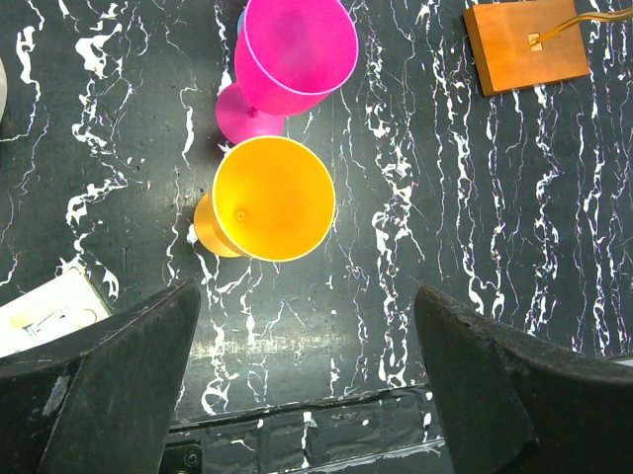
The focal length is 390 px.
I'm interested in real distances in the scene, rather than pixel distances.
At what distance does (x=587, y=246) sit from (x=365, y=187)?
1.344 feet

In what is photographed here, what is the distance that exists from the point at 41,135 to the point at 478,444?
40.5cm

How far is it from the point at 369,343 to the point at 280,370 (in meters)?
0.11

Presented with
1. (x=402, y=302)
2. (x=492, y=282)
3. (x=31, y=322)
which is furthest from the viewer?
(x=492, y=282)

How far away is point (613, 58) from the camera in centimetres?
65.6

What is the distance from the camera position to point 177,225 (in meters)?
0.39

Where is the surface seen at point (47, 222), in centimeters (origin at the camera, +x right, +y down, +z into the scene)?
(-23.5, -1.5, 34.5)

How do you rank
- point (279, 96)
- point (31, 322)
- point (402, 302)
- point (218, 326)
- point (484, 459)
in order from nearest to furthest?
point (484, 459), point (279, 96), point (31, 322), point (218, 326), point (402, 302)

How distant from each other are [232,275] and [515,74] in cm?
48.0

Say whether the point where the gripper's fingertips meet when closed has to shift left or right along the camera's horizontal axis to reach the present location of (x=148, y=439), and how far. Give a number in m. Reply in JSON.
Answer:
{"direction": "left", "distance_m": 0.042}

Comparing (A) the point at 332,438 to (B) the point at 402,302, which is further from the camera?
(B) the point at 402,302

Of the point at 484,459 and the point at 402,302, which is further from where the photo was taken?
the point at 402,302

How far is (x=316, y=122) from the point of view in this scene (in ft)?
1.46

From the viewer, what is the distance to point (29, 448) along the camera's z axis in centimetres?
6.3

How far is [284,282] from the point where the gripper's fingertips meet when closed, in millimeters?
278

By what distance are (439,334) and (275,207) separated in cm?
23.0

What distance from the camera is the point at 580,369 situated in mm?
68

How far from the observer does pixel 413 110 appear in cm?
49.8

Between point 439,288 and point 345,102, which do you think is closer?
point 345,102

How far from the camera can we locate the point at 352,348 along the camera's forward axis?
45.2cm

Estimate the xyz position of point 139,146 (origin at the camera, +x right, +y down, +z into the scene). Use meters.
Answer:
(-0.165, -0.091, 0.375)

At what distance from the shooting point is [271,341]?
16.40 inches

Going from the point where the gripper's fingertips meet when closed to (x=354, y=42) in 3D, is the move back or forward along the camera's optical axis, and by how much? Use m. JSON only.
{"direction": "forward", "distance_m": 0.130}

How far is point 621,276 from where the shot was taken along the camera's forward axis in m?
0.64

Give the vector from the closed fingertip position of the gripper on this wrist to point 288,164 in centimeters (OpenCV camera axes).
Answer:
(-1.4, -7.4, 13.4)

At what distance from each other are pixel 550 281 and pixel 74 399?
650 mm

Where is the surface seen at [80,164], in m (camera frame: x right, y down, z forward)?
(-0.212, -0.070, 0.356)
